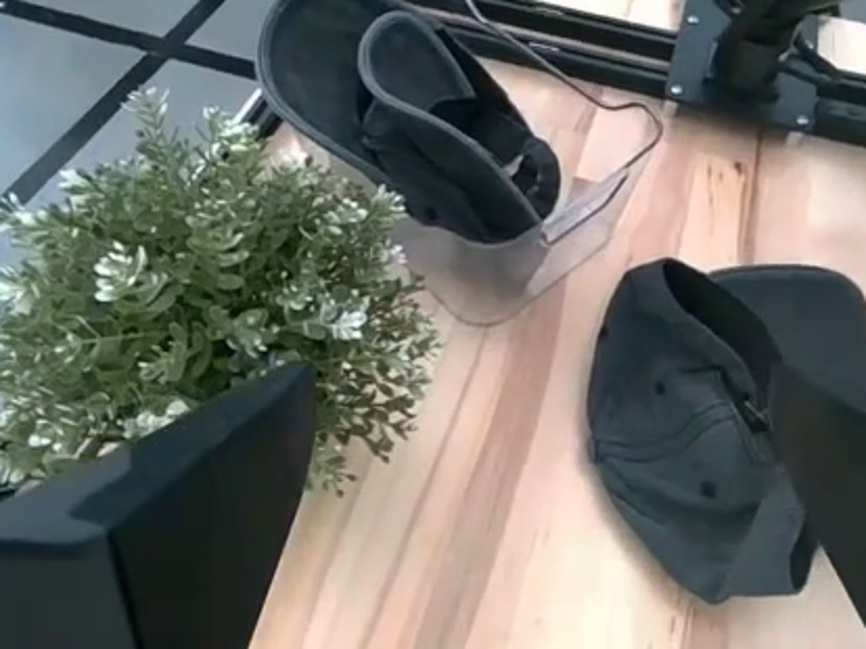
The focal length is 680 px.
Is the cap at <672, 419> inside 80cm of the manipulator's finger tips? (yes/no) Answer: yes
